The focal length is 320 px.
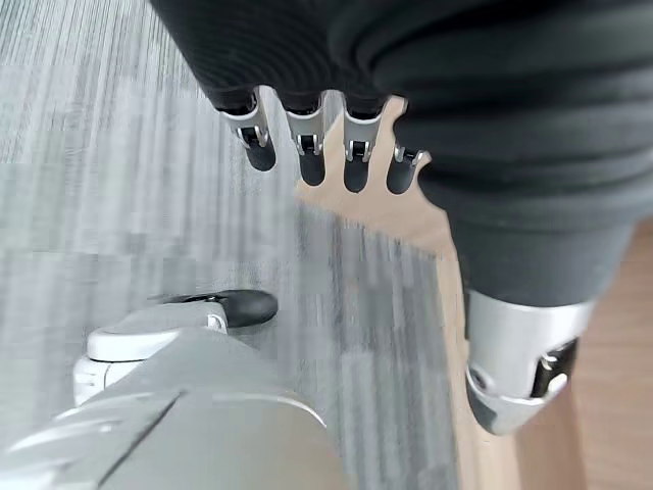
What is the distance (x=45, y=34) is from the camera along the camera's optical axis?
1.881 ft

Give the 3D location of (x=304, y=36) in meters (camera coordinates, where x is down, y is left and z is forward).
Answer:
(-0.045, 0.006, 0.064)

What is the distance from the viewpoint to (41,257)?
50.4cm

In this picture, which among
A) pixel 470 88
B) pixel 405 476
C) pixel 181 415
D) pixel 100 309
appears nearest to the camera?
pixel 470 88

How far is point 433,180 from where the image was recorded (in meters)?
0.07

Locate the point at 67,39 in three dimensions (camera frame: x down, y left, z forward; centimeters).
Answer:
(-40.8, 48.6, 58.7)

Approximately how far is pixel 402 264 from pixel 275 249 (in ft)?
1.01

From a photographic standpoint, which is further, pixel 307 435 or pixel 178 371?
pixel 178 371

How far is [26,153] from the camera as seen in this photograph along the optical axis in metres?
0.53

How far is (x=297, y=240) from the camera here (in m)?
0.68

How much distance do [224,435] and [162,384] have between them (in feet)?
0.27

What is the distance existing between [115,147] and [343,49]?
66.7cm

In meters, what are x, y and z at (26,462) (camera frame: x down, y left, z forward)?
(0.071, 0.109, 0.112)

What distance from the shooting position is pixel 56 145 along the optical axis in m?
0.54

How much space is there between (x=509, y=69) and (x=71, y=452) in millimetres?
169

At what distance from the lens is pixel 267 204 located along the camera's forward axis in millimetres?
664

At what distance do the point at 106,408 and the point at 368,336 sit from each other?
586mm

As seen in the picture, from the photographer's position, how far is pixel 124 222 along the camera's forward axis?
1.835 ft

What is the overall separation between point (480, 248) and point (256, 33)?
63 millimetres

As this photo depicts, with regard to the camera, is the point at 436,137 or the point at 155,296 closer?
the point at 436,137

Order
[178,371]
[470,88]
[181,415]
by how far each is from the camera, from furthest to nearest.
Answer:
[178,371] → [181,415] → [470,88]

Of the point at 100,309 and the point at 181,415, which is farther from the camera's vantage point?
the point at 100,309

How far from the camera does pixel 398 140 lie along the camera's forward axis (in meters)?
0.07
